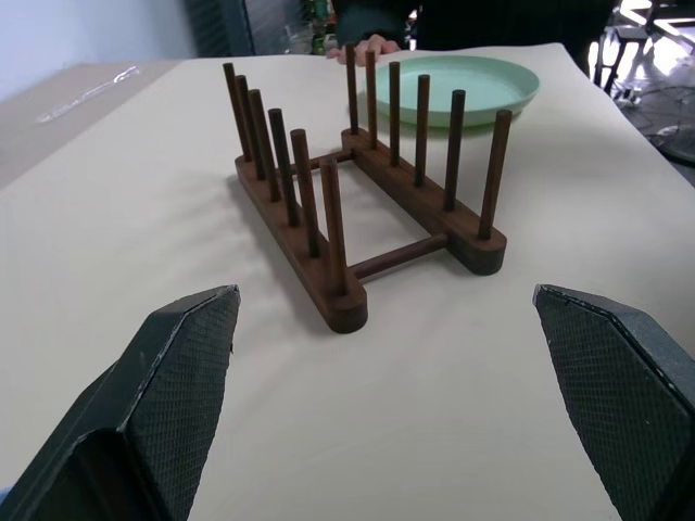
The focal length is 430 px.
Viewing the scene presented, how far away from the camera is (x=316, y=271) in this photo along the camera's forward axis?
0.238 meters

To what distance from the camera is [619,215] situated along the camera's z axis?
0.291 metres

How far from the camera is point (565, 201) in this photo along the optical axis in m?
0.310

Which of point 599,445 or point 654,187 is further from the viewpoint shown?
point 654,187

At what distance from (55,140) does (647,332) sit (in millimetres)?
559

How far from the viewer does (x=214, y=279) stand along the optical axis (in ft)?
0.865

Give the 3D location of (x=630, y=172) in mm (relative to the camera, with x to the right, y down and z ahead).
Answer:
(228, -74, 340)

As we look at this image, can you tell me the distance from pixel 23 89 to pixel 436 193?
659mm

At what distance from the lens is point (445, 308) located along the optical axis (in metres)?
0.232

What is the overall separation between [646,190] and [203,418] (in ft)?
1.166

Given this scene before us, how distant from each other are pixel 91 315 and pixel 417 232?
0.679ft

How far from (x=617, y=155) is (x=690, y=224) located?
4.17 inches

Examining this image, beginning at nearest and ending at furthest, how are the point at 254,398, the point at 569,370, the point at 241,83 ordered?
1. the point at 569,370
2. the point at 254,398
3. the point at 241,83

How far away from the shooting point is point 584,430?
0.083 metres

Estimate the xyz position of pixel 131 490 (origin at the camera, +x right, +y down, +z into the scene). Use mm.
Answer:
(-31, 32, 60)

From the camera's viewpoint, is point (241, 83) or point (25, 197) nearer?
point (241, 83)

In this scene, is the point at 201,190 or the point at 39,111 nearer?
the point at 201,190

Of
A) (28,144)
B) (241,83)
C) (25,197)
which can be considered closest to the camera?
(241,83)

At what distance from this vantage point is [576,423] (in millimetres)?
86

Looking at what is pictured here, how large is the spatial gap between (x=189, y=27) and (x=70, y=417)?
48.28 inches

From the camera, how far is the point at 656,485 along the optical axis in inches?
2.49

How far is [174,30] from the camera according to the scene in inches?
39.13

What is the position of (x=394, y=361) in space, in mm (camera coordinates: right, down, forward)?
(23, 48, 207)
